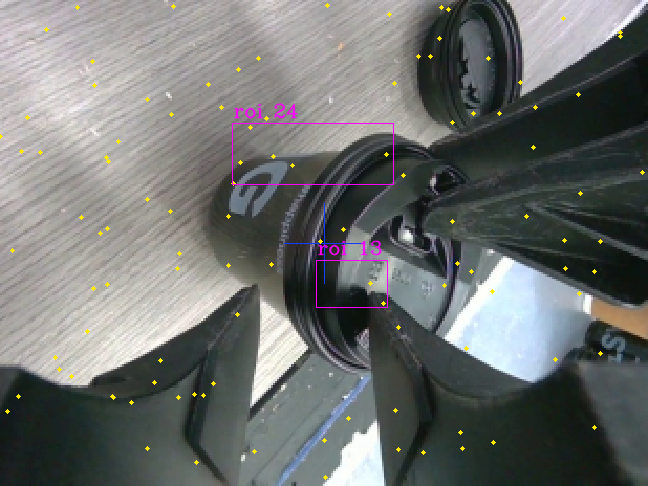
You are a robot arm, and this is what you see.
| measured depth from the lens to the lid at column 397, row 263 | 15.5 centimeters. |
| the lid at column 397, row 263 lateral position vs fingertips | 3.0 centimeters right. |
